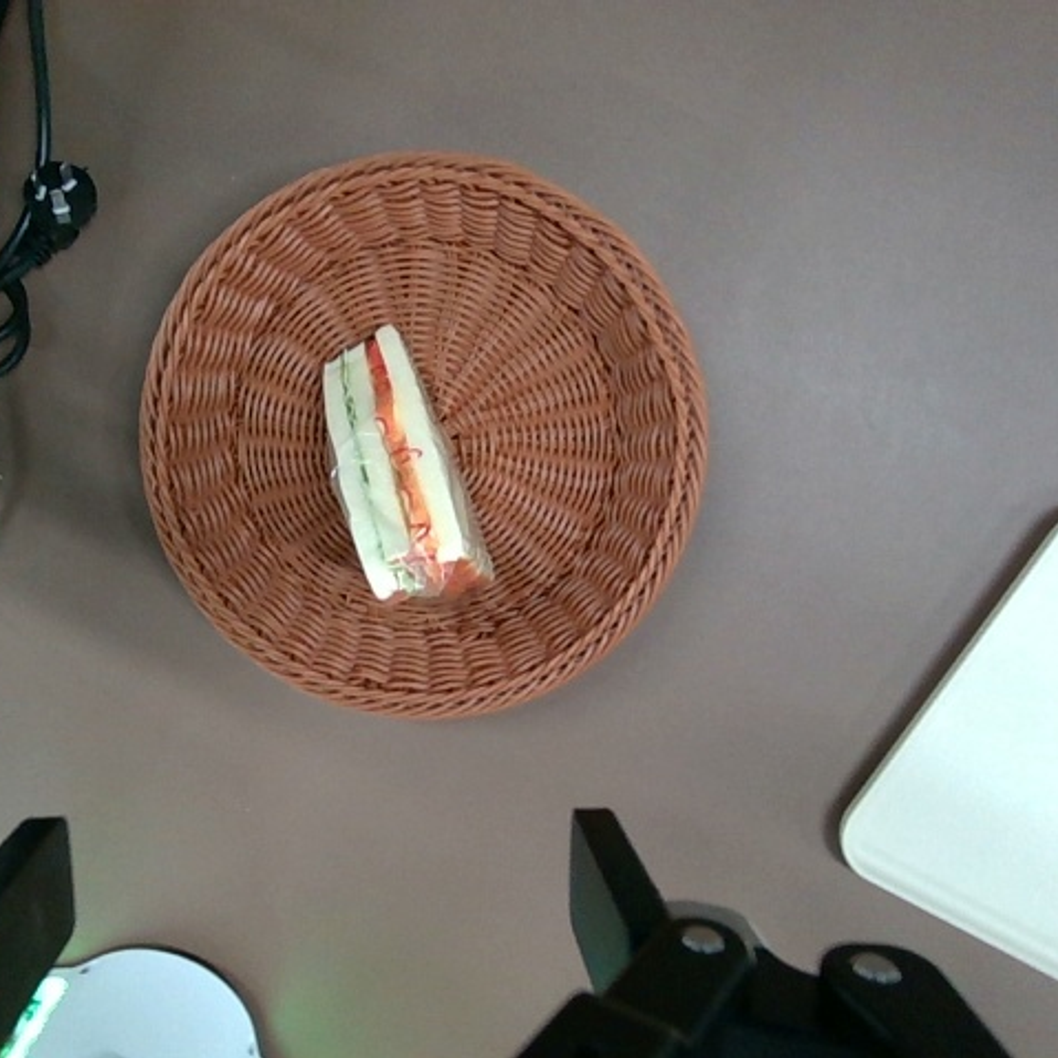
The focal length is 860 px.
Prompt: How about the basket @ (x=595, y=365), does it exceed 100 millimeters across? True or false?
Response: True.

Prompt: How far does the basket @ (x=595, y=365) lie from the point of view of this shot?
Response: About 46.5 centimeters.

